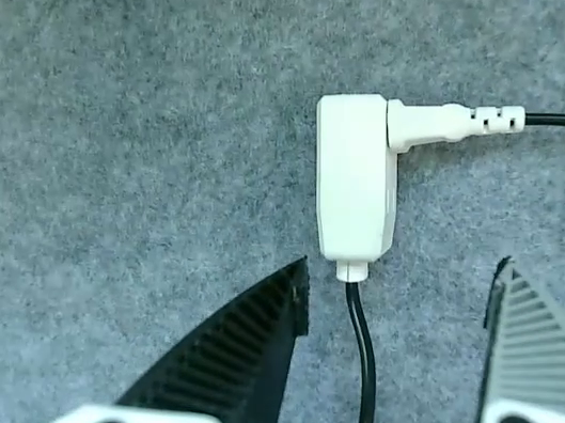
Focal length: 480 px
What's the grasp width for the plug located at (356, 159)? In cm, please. 2.3 centimetres.
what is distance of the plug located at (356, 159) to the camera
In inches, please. 5.4 inches.
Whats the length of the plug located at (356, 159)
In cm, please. 5.4 centimetres.
